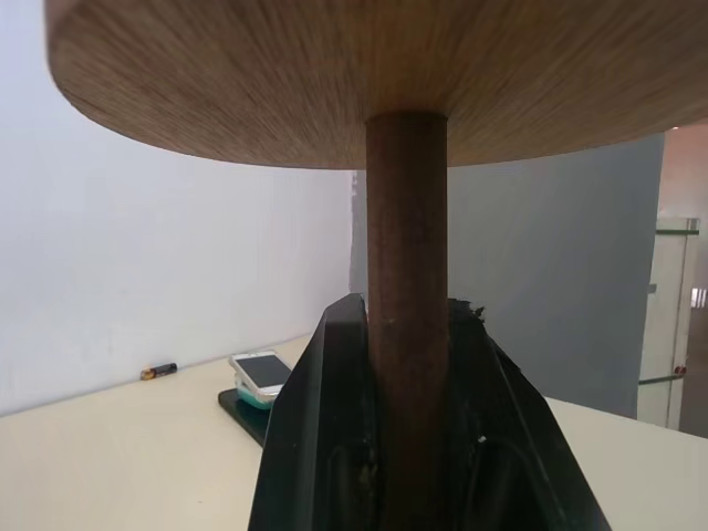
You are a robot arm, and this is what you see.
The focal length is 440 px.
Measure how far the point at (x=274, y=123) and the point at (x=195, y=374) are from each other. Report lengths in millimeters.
633 millimeters
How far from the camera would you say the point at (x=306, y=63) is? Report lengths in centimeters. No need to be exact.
5 centimeters
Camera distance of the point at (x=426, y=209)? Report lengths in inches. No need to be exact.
3 inches
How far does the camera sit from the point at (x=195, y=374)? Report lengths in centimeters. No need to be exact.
64 centimeters
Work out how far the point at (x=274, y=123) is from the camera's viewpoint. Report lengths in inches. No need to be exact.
3 inches
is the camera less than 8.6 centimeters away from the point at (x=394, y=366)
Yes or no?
yes
